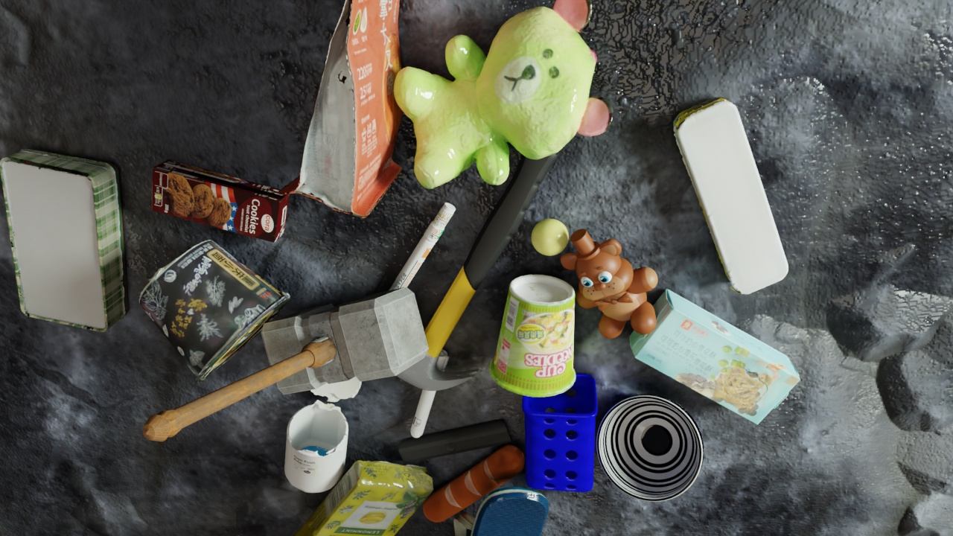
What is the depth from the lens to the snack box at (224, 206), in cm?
76.0
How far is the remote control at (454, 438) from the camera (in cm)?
87.8
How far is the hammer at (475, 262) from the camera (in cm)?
75.9
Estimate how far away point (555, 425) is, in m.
0.772
